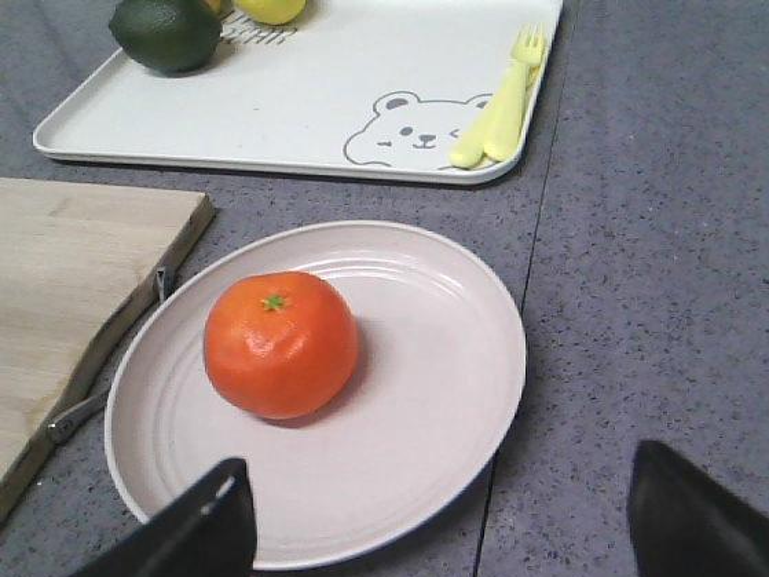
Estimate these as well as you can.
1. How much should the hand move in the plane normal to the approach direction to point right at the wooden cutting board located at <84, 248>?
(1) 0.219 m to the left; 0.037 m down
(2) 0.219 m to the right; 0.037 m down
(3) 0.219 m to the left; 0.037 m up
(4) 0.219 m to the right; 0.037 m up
1
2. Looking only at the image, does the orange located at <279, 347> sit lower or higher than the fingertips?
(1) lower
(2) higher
2
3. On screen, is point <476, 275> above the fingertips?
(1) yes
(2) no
1
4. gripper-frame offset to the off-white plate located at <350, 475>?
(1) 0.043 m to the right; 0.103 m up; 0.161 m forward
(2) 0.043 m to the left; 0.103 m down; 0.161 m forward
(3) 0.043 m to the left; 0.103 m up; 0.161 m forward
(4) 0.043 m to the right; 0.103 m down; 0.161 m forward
2
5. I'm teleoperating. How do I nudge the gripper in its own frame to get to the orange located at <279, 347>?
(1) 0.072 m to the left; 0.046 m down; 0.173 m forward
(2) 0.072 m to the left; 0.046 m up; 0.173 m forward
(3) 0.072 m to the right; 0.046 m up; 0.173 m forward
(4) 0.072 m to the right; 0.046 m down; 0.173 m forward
1
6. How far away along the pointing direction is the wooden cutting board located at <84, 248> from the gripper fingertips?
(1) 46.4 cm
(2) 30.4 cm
2
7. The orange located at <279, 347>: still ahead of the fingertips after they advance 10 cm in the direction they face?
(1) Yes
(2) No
1
